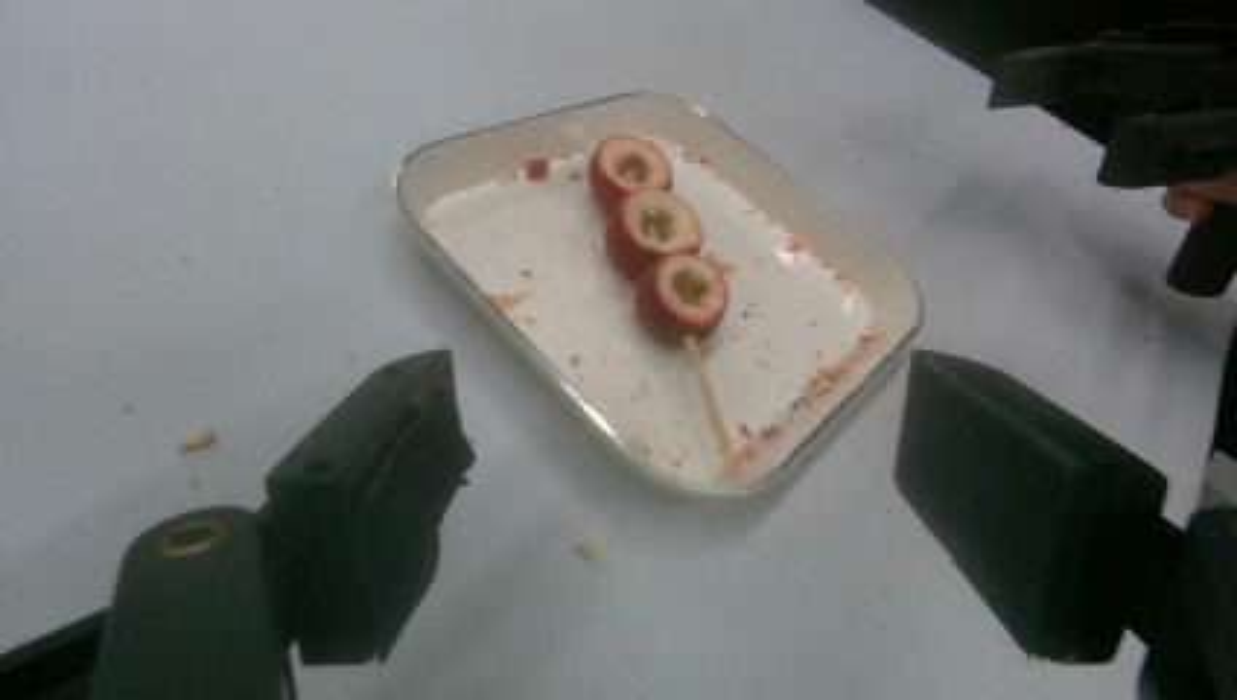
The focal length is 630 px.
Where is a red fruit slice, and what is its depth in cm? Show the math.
Pixel: (681, 287)
Edge pixels: (650, 268), (714, 332)
Span in the image = sqrt((714 - 650)^2 + (332 - 268)^2) = 91 px
Real span: about 2.7 cm
Depth = focal length * real span / span in the image = 630 * 2.7 / 91 = 18.7 cm
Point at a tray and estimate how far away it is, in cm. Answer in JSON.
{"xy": [509, 226], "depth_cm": 21.5}
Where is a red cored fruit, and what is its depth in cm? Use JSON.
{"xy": [654, 223], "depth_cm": 21.6}
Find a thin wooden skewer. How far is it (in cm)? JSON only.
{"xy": [689, 339], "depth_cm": 18.9}
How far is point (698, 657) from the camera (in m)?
0.146
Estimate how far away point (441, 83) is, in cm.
26.2
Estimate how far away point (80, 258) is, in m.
0.164
